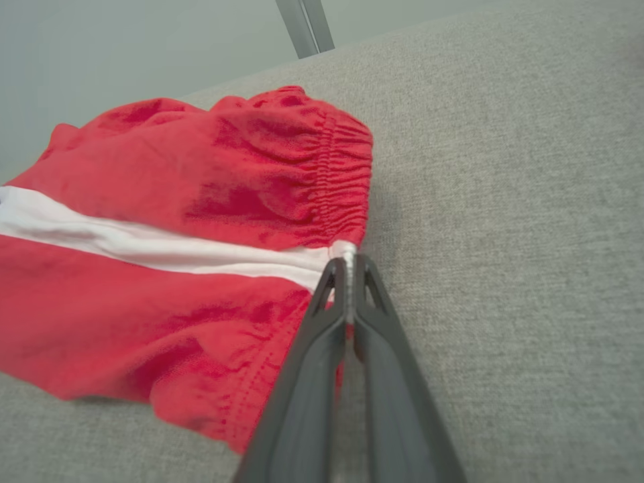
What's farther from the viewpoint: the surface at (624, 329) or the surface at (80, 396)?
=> The surface at (80, 396)
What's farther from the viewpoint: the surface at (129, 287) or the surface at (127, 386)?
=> The surface at (129, 287)
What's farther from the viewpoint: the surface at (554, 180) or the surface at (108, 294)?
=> The surface at (108, 294)
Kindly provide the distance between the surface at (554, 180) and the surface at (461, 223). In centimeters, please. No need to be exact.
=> 4 centimetres
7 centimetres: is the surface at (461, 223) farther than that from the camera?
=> Yes
